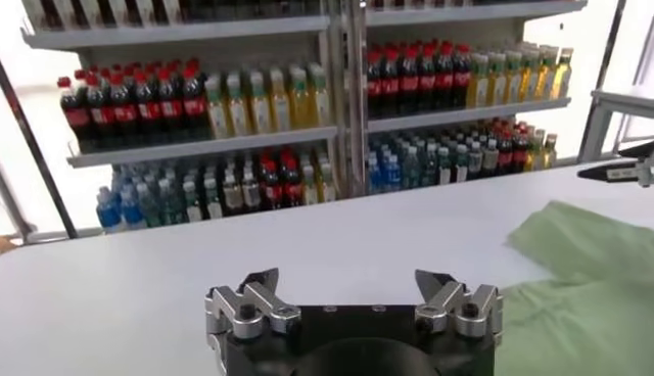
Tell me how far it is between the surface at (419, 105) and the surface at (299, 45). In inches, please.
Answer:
21.7
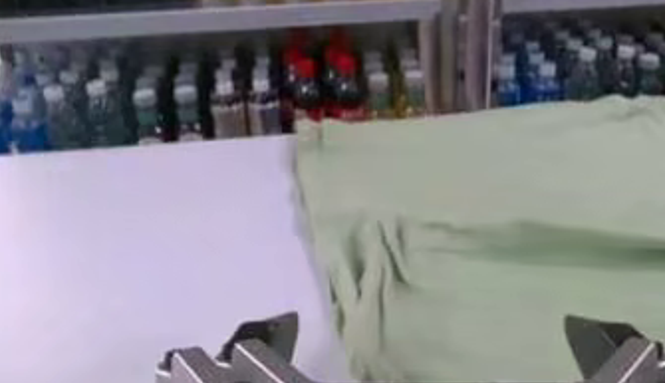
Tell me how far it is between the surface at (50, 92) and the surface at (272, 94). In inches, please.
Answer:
15.3
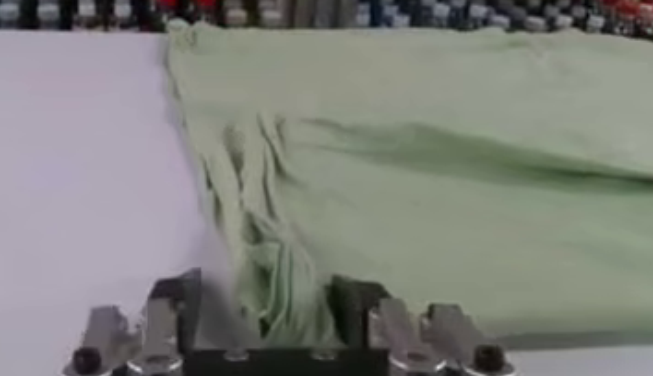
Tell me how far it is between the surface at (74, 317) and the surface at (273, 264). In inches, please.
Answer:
3.2
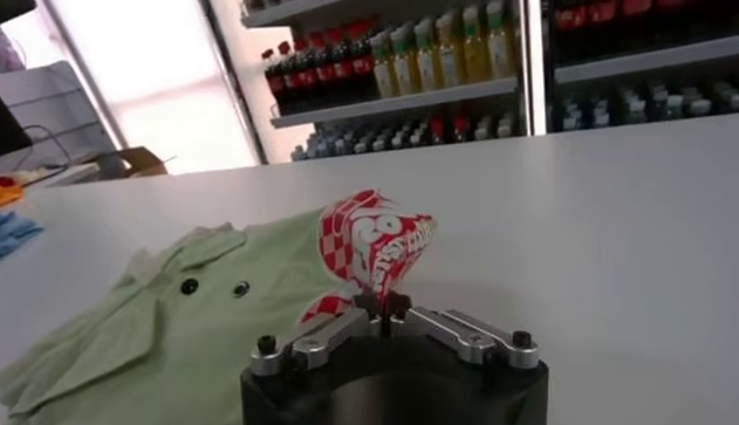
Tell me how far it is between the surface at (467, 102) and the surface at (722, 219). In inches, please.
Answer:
46.5
